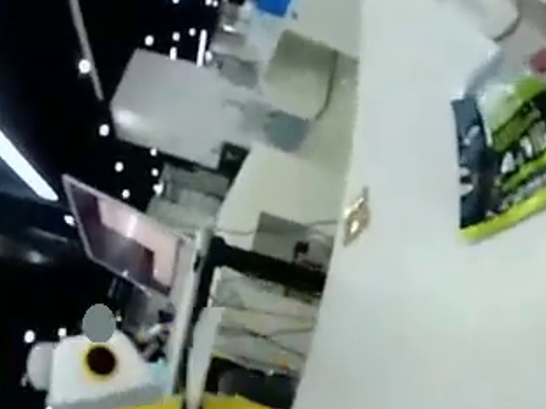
(1) Camera distance of pixel x=141, y=60?
Solution: The camera is 4.52 m from pixel x=141, y=60.
(2) When you look at this picture and think about how far things are from the camera, which would you say is nearer, pixel x=388, y=164 or pixel x=158, y=206?
Solution: Pixel x=388, y=164 sits closer.
(3) quick q: pixel x=6, y=99 farther from cam than pixel x=100, y=130?
Solution: No
